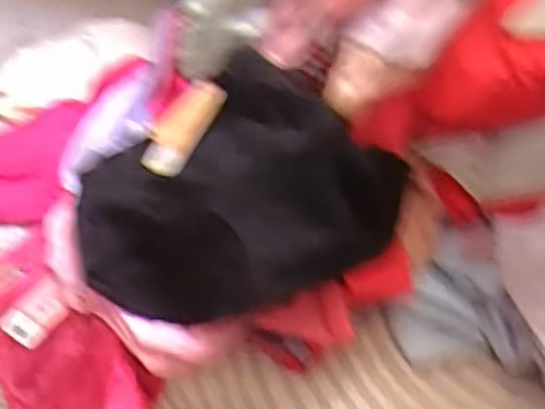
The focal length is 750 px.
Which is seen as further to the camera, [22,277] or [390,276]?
[22,277]

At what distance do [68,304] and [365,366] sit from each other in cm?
24.5

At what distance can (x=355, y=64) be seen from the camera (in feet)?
2.042

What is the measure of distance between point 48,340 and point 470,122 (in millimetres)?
376

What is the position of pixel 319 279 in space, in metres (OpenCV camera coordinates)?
(0.035, 0.057, 0.558)

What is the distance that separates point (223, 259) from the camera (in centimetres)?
57.1

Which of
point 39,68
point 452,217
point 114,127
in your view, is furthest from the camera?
point 39,68

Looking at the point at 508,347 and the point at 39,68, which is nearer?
the point at 508,347

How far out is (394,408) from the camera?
54.1 cm

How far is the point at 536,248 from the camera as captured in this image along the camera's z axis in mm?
551

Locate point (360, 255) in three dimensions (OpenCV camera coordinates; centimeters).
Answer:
(6.6, 3.9, 56.0)

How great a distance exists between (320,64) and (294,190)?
16.8cm

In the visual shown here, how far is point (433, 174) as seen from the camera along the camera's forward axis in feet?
2.009

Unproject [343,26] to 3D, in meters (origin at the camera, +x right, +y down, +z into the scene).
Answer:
(0.063, -0.157, 0.660)

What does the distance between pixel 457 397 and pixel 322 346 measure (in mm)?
107

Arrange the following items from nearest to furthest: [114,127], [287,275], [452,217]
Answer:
[287,275] < [452,217] < [114,127]

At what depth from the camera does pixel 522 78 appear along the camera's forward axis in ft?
1.792

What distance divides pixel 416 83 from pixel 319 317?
19.9cm

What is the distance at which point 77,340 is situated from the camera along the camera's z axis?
60.4 cm

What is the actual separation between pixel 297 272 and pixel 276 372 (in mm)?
75

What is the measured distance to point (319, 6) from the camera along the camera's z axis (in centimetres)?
72.1

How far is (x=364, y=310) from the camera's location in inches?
23.15

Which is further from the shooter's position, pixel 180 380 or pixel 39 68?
pixel 39 68
